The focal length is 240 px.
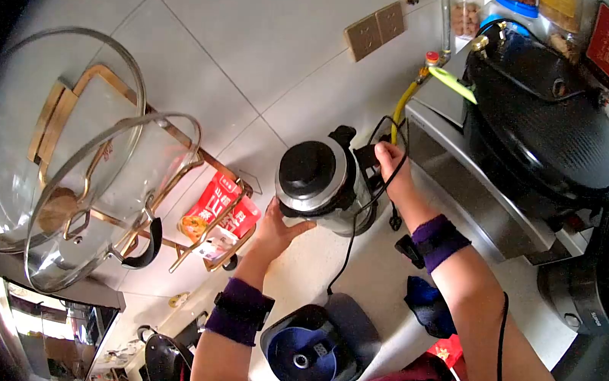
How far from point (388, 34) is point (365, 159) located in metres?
0.307

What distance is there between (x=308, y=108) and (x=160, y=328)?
1.001m

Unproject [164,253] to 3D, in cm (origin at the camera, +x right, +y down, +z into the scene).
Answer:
(-58.3, 24.7, 81.3)

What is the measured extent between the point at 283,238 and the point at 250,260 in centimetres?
7.0

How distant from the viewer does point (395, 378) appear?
386 millimetres

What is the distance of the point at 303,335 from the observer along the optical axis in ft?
1.125

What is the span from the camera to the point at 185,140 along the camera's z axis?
340 mm

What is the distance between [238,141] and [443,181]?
476mm

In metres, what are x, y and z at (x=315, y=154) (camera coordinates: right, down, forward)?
(0.017, -0.054, 0.354)

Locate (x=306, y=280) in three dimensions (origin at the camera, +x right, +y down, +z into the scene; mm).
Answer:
(3, 243, 608)

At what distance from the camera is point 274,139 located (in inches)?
18.87

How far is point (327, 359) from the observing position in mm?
318

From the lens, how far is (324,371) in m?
0.311

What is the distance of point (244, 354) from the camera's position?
0.290 m

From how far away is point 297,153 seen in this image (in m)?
0.359

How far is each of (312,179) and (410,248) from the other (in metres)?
0.224

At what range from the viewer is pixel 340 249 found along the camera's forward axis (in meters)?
0.596

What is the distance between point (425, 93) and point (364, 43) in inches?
6.52
